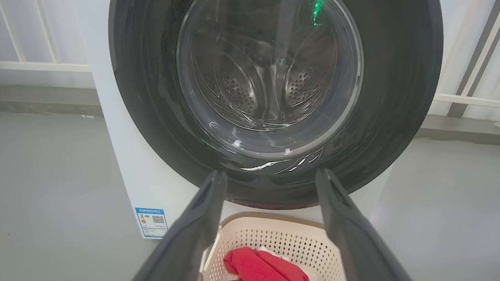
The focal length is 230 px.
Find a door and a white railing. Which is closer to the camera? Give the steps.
Door: pixel (393, 92), depth ~ 36.4 cm
White railing: pixel (489, 101), depth ~ 138.8 cm
Comparison: 36.4 < 138.8
Closer to the camera: door
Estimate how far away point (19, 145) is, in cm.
93.0
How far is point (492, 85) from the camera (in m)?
1.364
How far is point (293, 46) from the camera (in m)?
0.400
